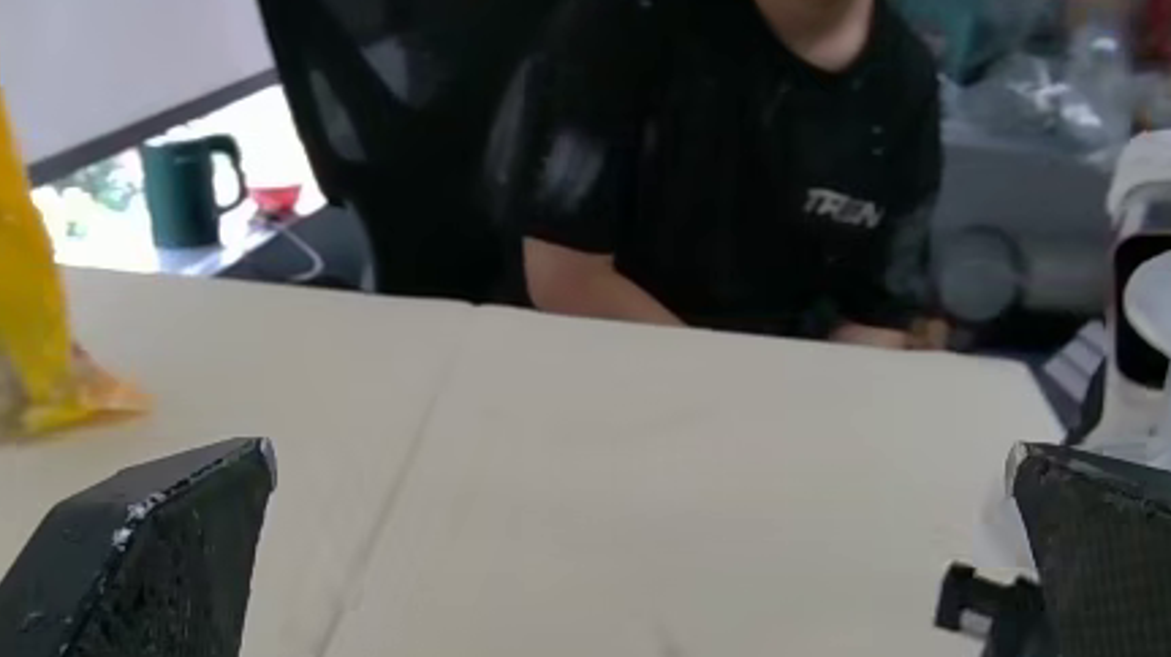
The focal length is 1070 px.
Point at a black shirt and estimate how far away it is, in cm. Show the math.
Location: (778, 150)
Opposite edges: (550, 35), (927, 234)
Size in the image = sqrt((927 - 550)**2 + (234 - 35)**2) = 426 px
True size ~ 40.3 cm
Depth = focal length * true size / size in the image = 1070 * 40.3 / 426 = 101.2 cm
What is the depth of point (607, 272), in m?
0.975
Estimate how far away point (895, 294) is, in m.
1.043
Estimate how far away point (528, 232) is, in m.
0.963
